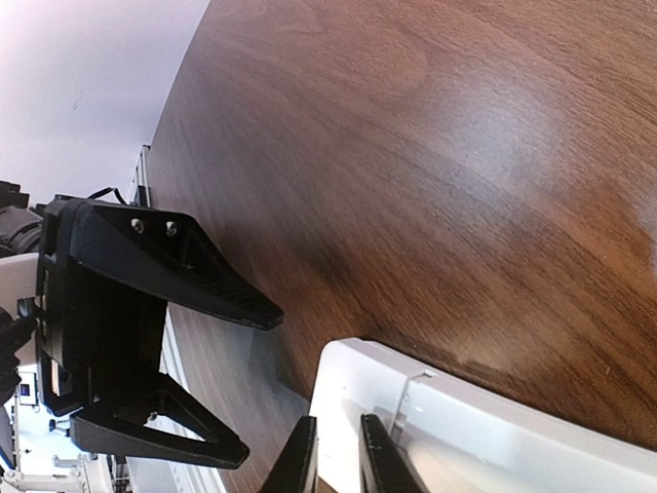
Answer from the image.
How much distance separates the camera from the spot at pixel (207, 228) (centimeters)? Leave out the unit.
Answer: 24.3
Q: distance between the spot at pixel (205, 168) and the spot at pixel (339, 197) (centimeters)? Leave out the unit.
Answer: 16.6
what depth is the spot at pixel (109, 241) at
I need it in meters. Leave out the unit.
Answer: 0.099
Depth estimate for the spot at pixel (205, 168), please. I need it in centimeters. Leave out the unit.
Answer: 26.3
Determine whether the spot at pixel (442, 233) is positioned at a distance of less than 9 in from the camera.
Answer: yes
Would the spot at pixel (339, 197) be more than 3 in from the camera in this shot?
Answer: yes
